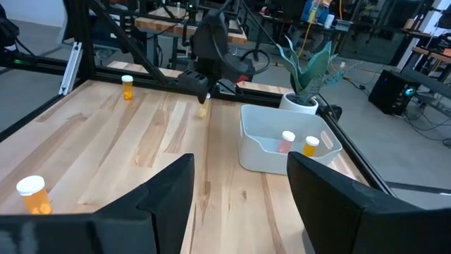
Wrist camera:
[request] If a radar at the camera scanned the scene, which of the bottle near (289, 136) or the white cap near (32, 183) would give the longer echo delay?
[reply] the bottle
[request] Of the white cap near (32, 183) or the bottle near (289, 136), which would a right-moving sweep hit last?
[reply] the bottle
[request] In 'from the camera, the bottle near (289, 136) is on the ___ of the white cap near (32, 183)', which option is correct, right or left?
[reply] right
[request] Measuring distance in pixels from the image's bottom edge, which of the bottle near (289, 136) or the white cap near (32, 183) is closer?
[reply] the white cap
